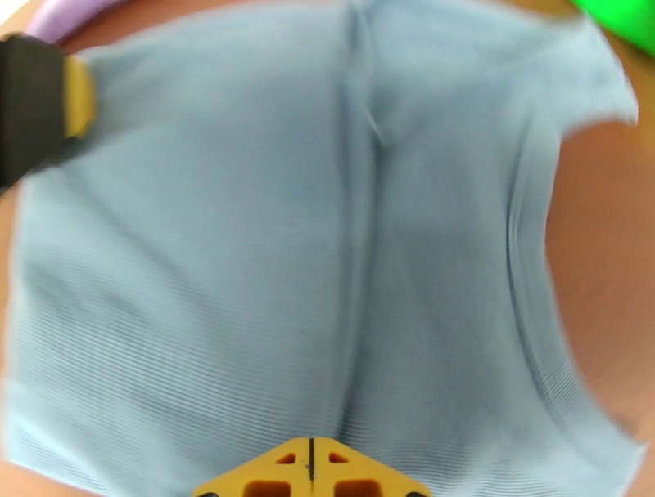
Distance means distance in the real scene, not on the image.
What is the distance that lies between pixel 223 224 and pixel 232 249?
0.034 feet

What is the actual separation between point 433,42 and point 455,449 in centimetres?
17.5

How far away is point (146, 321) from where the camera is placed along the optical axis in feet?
0.371

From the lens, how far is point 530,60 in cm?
12.4

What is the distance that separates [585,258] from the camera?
115 millimetres

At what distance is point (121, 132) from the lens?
130 mm

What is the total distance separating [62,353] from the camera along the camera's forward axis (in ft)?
0.354

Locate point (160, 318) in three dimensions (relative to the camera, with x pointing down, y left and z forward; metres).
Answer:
(0.017, 0.058, 0.113)

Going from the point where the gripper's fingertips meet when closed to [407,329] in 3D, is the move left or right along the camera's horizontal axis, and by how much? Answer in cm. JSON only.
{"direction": "right", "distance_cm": 2.7}

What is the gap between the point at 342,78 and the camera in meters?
0.127

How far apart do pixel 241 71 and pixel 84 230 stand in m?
0.097

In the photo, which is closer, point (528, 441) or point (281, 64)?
point (528, 441)

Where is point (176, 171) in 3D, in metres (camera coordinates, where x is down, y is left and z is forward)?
(-0.040, 0.058, 0.125)

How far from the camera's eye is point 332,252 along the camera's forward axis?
0.118 m

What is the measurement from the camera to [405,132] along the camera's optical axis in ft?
0.402

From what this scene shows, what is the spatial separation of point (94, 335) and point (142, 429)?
41 millimetres

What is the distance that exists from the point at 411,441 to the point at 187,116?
15.6 centimetres

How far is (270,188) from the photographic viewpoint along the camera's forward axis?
0.123 m

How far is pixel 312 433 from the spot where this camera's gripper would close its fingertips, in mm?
19

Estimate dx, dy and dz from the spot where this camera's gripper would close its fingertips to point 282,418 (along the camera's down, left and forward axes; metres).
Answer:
(0.001, 0.015, 0.018)

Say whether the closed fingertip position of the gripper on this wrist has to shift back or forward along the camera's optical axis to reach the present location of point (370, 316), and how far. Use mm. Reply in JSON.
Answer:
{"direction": "forward", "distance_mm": 26}

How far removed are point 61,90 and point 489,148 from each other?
188 mm

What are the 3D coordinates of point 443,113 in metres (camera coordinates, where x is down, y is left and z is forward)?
(-0.064, -0.050, 0.122)
